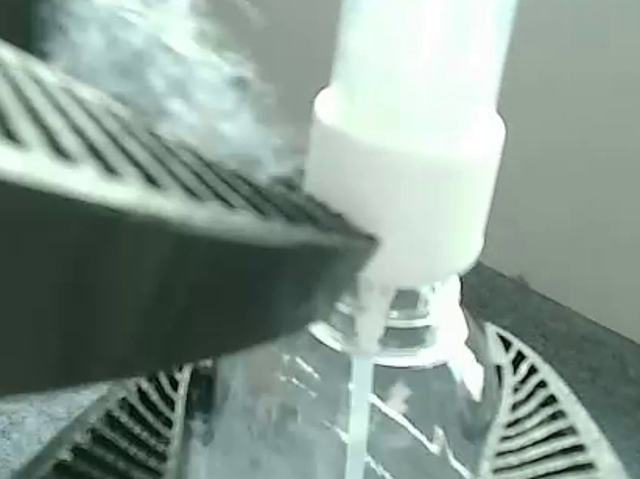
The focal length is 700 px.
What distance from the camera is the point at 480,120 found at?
77 millimetres

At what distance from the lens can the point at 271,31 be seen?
1.587 ft

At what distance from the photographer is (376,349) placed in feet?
0.31

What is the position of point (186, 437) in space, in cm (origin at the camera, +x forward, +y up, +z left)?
(10.0, -2.8, 1.9)

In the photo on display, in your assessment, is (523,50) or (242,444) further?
(523,50)

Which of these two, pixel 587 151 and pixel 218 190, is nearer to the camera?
pixel 218 190

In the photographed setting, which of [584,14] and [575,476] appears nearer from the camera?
[575,476]

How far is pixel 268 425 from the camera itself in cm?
10.1

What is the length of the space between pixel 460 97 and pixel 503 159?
395mm

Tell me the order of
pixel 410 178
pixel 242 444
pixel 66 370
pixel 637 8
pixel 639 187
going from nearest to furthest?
pixel 66 370 < pixel 410 178 < pixel 242 444 < pixel 637 8 < pixel 639 187

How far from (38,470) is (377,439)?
0.141 feet

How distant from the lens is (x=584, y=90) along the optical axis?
0.42m

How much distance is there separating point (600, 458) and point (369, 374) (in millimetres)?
31

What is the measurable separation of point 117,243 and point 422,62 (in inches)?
1.46

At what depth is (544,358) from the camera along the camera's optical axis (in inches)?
16.06

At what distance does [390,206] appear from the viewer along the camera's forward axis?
0.08 metres

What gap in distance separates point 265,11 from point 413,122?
434 millimetres

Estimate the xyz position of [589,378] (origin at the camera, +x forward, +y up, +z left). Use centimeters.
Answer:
(40.7, -7.9, -15.3)

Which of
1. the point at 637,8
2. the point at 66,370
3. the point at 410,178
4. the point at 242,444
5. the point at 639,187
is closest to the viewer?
the point at 66,370

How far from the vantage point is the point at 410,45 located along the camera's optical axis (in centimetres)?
7.1

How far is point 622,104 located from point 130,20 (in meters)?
0.38

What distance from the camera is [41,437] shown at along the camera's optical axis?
0.839 ft

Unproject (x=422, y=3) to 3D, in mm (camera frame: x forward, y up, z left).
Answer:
(68, 23, -10)
